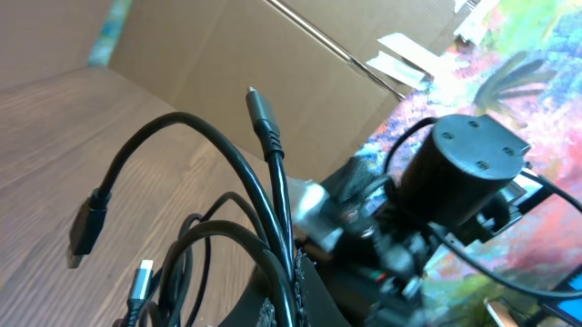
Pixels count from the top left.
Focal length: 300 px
Q1. How far back from the lens is the spot at pixel (530, 283)?
a) 75 cm b) 134 cm
A1. b)

Q2. What distance separates the spot at pixel (342, 301) from the camera?
a) 17 cm b) 11 cm
A2. a)

Q3. I need to know if the spot at pixel (290, 193) is closer than 7 cm to the camera.
a) Yes b) No
A3. b)

Q4. Tell me the distance between the spot at pixel (530, 283) and the spot at pixel (282, 59).
a) 149 cm b) 217 cm c) 102 cm d) 316 cm
A4. a)

